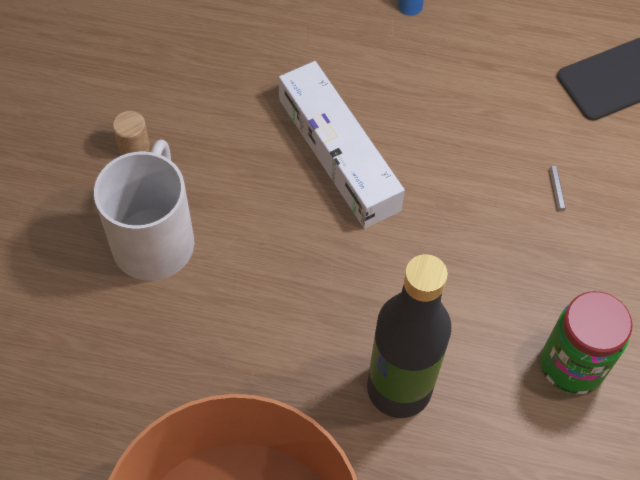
- The box at [341, 144] — depth?
- 1045 millimetres
- Can you tell if the mug at [143, 202] is closer to the camera than the jar at [586, 342]?
- No
- Compute the norm of the vector from the jar at [586, 342] to the spot at [64, 391].
- 464 millimetres
- Report the depth value at the spot at [341, 189].
- 1058 millimetres
- What's the z-distance of the cylinder at [130, 132] from the camera?
- 1047 millimetres
